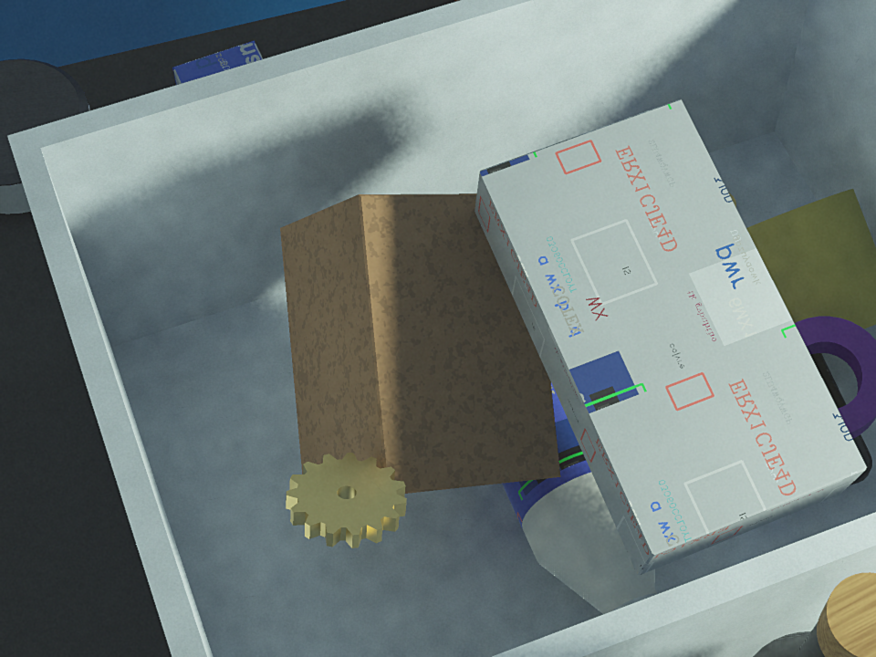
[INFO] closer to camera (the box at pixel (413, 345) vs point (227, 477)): the box at pixel (413, 345)
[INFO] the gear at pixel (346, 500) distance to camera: 25.7 in
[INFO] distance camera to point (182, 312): 33.0 in
